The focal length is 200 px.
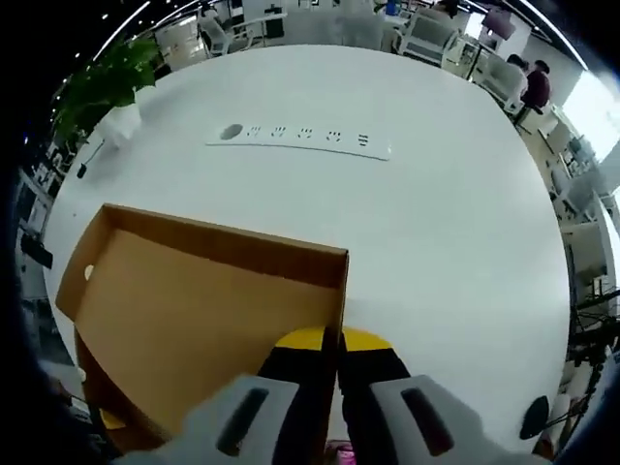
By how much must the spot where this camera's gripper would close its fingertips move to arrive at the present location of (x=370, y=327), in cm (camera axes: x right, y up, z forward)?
(3.1, -3.2, 5.1)

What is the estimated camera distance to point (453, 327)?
174 mm

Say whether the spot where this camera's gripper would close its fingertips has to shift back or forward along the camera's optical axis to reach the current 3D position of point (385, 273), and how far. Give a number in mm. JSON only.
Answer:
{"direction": "forward", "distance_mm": 71}

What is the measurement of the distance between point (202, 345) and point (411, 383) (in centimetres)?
15.2

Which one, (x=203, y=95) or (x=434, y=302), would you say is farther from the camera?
(x=203, y=95)

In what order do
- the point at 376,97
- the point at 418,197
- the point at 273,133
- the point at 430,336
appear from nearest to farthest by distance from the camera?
the point at 430,336
the point at 418,197
the point at 273,133
the point at 376,97

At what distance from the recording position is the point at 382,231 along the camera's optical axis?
0.712ft

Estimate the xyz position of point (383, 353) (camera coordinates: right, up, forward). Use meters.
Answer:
(0.027, -0.054, 0.081)

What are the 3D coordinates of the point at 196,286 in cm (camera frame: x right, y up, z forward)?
(-11.1, -4.3, 14.6)

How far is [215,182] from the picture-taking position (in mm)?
242

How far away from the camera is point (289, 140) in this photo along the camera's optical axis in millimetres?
269

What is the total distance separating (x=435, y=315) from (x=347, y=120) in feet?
0.987

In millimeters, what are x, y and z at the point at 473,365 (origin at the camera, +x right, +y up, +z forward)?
(171, -150, 154)

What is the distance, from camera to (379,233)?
0.215 m

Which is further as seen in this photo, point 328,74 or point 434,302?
point 328,74

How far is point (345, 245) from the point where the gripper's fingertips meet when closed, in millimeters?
95

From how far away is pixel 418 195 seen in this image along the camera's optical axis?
236 mm

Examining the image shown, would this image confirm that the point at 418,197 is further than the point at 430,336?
Yes

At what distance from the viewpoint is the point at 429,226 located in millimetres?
220

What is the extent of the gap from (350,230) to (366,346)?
14.3 centimetres

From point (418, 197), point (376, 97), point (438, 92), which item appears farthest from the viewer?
point (438, 92)

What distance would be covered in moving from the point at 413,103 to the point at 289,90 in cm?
25.5

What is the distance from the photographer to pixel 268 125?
285 mm

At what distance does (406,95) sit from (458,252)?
35.0cm

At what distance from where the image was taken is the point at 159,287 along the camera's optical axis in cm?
14.3

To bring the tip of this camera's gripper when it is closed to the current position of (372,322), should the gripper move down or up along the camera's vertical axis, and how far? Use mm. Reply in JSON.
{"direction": "down", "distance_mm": 27}

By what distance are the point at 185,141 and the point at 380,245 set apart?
1.227 feet
